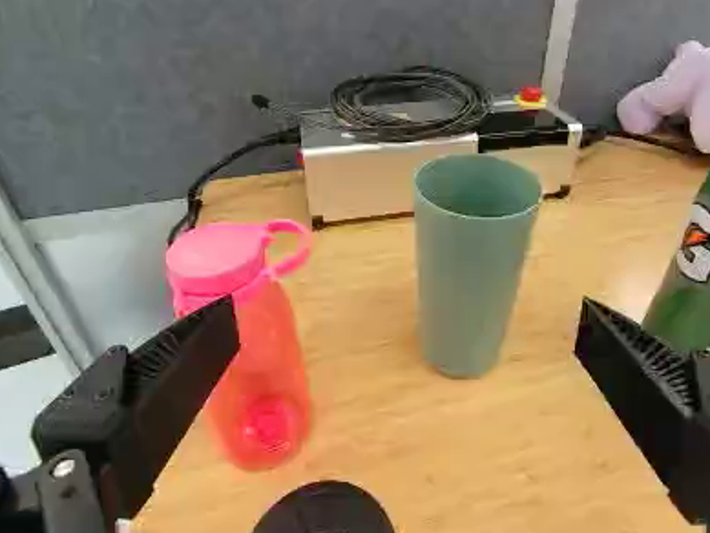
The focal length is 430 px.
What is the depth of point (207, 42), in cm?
58.6
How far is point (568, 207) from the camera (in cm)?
59.5
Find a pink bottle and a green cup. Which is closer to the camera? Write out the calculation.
Pink bottle: pixel (256, 409), depth ~ 27.3 cm
Green cup: pixel (475, 203), depth ~ 35.5 cm
Compare the depths: 27.3 < 35.5
Closer to the camera: pink bottle
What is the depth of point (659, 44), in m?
0.782
